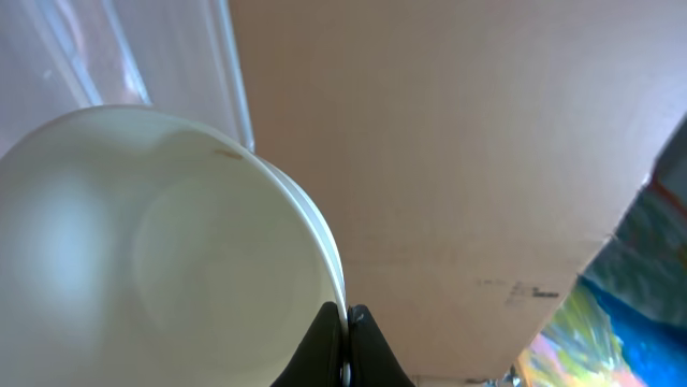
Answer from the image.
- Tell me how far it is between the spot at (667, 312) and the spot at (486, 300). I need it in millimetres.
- Around 1243 millimetres, point to point.
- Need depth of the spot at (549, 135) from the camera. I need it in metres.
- Its depth is about 0.611 metres.
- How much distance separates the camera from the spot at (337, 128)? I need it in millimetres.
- That's 618 millimetres.
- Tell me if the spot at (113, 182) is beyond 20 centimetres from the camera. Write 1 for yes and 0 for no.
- 0
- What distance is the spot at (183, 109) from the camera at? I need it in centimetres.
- The camera is 35.6 centimetres from the spot at (183, 109).
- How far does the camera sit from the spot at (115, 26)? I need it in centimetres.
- Close to 29.6 centimetres.
